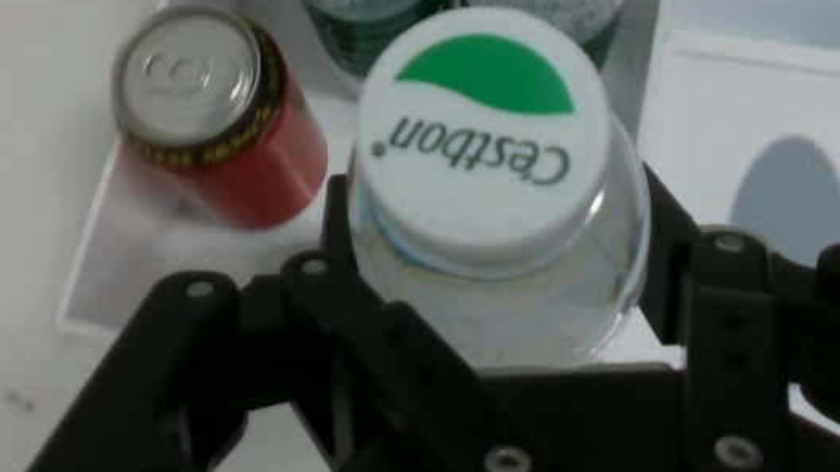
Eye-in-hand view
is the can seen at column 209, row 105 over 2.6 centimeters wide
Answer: yes
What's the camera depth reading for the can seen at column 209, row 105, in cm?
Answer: 33.0 centimeters or so.
